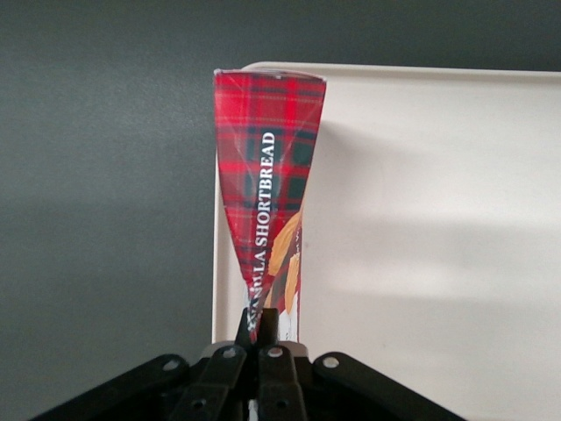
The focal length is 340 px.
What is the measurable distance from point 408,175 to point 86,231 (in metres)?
0.251

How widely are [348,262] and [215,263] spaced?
0.100 meters

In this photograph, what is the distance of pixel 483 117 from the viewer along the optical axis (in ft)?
0.778

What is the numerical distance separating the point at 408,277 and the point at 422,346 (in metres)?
0.055

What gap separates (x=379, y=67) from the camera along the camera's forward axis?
9.15 inches

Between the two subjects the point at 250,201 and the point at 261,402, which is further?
the point at 250,201

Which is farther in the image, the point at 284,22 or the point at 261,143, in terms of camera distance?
the point at 284,22

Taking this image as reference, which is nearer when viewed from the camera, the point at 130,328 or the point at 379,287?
the point at 379,287

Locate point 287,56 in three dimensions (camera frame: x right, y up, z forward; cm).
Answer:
(0.3, 11.3, 24.1)

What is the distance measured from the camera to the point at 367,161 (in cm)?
24.5

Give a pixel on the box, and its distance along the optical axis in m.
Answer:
(267, 185), 0.118 m

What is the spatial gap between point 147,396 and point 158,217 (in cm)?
18.3

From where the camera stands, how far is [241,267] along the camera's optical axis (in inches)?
4.86

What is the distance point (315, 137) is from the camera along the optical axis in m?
0.121

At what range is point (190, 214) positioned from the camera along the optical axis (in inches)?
10.28

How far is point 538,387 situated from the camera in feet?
0.848

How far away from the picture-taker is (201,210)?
26.0 centimetres

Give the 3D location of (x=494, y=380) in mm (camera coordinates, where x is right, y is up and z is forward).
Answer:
(163, -127, 260)
